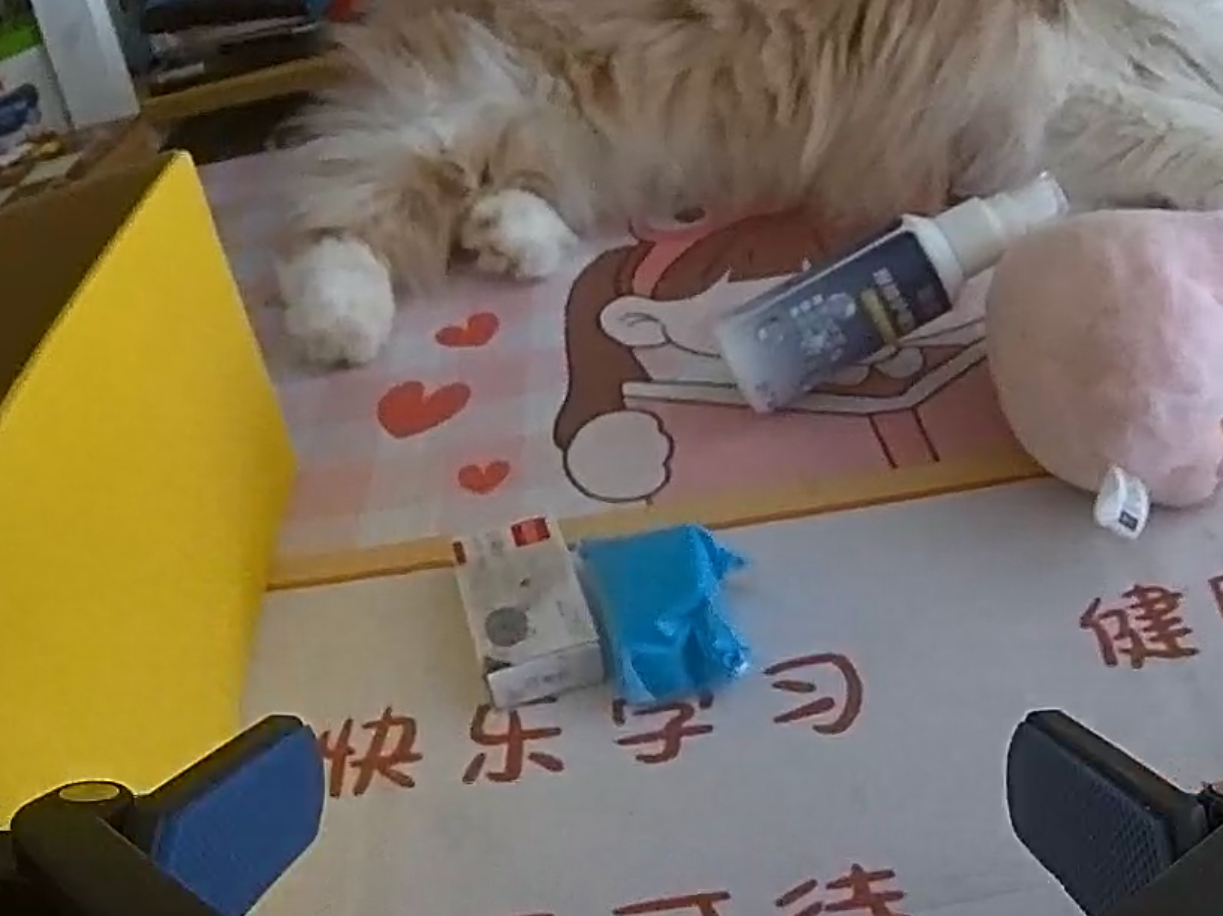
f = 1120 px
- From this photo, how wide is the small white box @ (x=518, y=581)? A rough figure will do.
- 3 centimeters
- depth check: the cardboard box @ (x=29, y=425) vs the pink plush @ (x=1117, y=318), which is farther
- The pink plush
